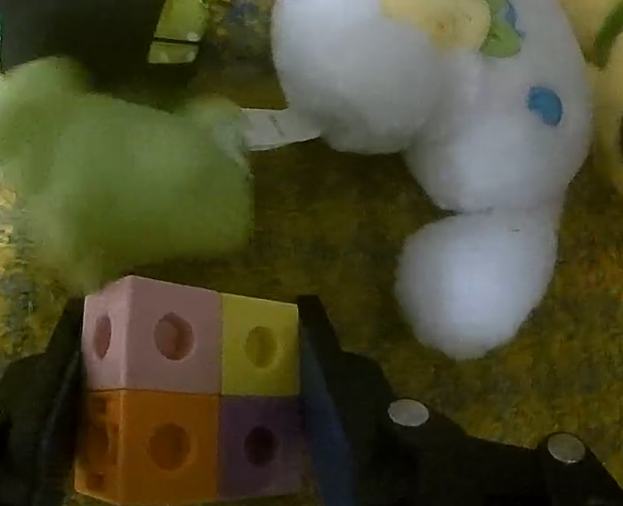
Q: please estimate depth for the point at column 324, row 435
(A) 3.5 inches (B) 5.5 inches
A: (A)
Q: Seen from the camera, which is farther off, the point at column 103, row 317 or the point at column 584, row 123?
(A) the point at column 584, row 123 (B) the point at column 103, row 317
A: (A)
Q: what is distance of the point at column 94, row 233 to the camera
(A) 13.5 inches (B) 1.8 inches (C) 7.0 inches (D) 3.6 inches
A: (D)
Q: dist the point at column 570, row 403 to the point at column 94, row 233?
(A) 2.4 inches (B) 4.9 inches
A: (B)
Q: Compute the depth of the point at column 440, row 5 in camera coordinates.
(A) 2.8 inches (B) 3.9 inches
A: (B)
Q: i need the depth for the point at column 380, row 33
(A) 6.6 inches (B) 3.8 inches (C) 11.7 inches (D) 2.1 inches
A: (B)
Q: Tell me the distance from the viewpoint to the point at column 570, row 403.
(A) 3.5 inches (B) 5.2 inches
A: (B)
